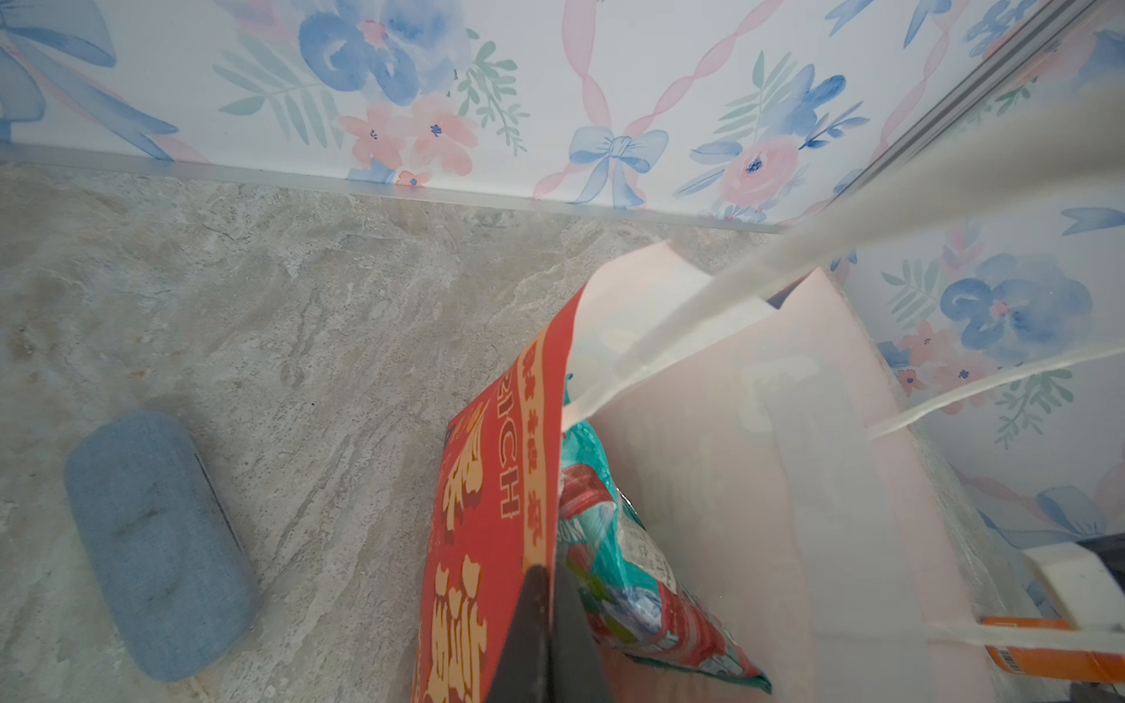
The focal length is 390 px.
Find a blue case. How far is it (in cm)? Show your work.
Position in the image: (173, 572)
Edges: (108, 425), (213, 661)
Apparent size = √((213 - 108)² + (661 - 425)²) = 258 px
Real size ≈ 15.7 cm
Distance from the camera = focal length · real size / apparent size = 390 · 15.7 / 258 = 23.7 cm
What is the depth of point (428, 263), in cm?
43.5
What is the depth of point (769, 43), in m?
0.466
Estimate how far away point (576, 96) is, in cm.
45.9
